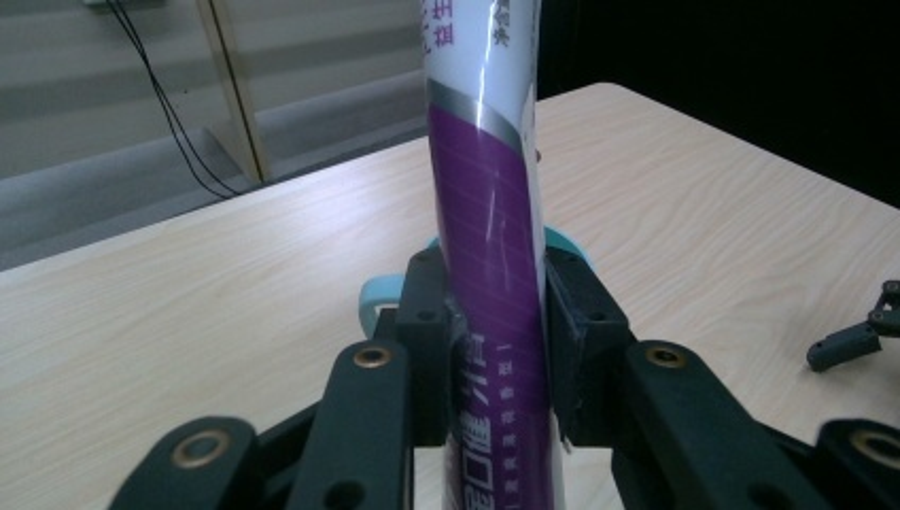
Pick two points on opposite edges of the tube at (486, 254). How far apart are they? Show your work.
Physical size ≈ 2.0 cm
Edge pixels: (445, 256), (545, 252)
Size in the image = √((545 − 445)² + (256 − 252)²) = 100 px
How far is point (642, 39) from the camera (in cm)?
125.6
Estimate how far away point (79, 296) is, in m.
0.331
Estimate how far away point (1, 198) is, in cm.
138.2
